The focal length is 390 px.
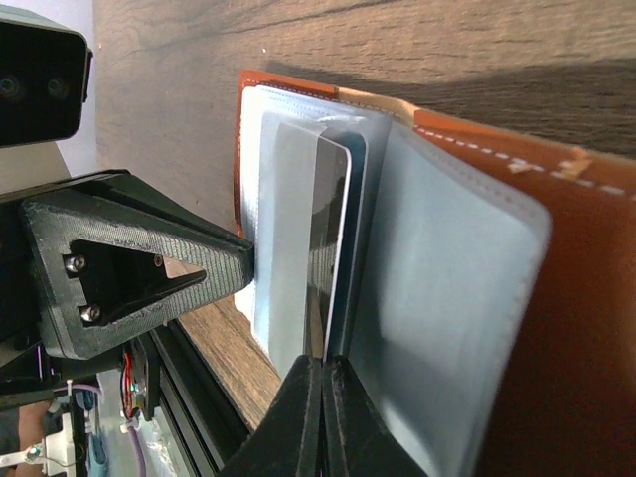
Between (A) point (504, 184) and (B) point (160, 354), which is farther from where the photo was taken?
(B) point (160, 354)

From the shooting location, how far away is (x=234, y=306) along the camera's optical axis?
195 mm

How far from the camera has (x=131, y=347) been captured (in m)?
0.368

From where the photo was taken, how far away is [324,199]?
0.086 m

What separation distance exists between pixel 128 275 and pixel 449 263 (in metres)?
0.149

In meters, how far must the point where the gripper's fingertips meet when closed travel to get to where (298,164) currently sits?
0.053

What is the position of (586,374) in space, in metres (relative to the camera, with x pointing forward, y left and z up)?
(0.063, -0.045, -0.022)

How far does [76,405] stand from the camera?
110.8cm

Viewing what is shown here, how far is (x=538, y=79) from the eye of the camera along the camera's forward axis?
7.3cm

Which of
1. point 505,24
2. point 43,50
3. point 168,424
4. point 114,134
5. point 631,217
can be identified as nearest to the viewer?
point 631,217

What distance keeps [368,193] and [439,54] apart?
1.53 inches

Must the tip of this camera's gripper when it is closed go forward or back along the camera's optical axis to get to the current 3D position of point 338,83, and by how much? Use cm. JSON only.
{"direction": "forward", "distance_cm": 2.4}

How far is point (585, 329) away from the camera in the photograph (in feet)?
0.204

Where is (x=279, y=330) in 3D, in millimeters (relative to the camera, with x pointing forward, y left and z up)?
(118, 11, -28)

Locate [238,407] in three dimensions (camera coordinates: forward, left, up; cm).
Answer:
(20.0, 4.0, -8.8)

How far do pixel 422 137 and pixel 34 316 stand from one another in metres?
0.160

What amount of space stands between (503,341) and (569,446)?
0.026 m

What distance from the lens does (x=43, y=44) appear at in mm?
134

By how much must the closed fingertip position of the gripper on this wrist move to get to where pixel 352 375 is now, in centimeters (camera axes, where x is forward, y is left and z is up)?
(-1.5, -0.6, 0.6)

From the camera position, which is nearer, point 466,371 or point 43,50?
point 466,371

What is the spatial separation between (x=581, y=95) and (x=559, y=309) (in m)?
0.037

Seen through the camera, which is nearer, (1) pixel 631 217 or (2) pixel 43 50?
(1) pixel 631 217

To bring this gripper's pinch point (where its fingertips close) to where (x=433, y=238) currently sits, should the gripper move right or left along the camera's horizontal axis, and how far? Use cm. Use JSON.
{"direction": "right", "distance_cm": 2.0}

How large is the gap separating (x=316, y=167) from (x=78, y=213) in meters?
0.097

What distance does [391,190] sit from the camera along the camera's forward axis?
0.079 metres

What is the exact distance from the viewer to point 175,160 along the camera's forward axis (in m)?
0.257

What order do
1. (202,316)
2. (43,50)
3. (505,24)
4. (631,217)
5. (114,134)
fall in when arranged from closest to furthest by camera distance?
(631,217) → (505,24) → (43,50) → (202,316) → (114,134)
